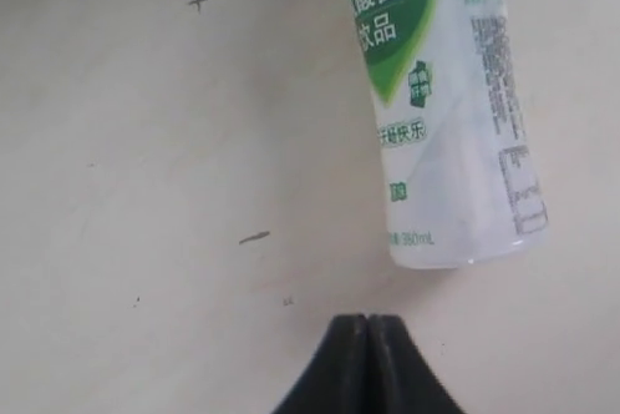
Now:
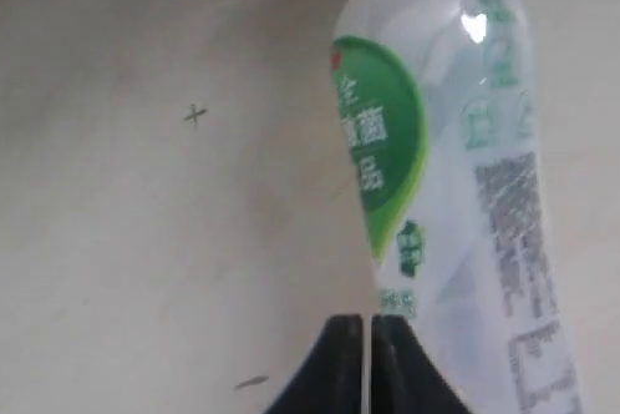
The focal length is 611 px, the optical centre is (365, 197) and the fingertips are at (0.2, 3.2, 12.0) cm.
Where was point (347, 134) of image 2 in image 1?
[359, 1]
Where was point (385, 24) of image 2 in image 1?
out of view
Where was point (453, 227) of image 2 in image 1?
[455, 65]
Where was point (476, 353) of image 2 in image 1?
[474, 162]
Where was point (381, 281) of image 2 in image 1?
[389, 119]
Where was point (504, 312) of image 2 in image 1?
[494, 130]
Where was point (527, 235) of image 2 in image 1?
[506, 77]
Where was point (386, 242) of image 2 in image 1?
[397, 83]
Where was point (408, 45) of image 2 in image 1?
out of view
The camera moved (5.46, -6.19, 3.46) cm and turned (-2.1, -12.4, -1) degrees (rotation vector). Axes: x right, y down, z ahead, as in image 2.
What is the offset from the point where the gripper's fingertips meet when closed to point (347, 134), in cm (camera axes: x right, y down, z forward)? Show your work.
In image 1: (359, 1)
Lens distortion: small
With the camera's turn undone = (359, 1) rotated by (2.1, 12.4, 1) degrees = (498, -28)
Disparity in y = -28 - 134 = -162 px
Pixels from centre = -28 - 197 = -225 px
Depth = (focal length * move down - pixels from centre * move ahead) / disparity = (611 * (-6.19) - (-225) * 3.46) / (-162) = (-3782.09 - (-778.5)) / (-162) = -3003.59 / (-162) = 18.5 cm
Right of the camera = (x - centre x) * depth / focal length = (347 - 365) * 18.5 / 611 = -0.5 cm
Down from the camera = (y - centre y) * depth / focal length = (134 - 197) * 18.5 / 611 = -1.9 cm
Offset = (right, down, depth) - fingertips = (-0.5, -1.9, 18.5) - (0.2, 3.2, 12.0) = (-0.7, -5.1, 6.5) cm
Is that point where the fingertips would close? no
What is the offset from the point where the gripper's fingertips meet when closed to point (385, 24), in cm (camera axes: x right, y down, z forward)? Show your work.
In image 1: out of view, so can't triangulate
Depth by eye ≈ 17.2 cm
Right of the camera = (x - centre x) * depth / focal length = (385 - 365) * 17.2 / 611 = 0.6 cm
Down from the camera = (y - centre y) * depth / focal length = (24 - 197) * 17.2 / 611 = -4.9 cm
Offset = (right, down, depth) - fingertips = (0.6, -4.9, 17.2) - (0.2, 3.2, 12.0) = (0.4, -8.1, 5.2) cm
Is that point where the fingertips would close? no
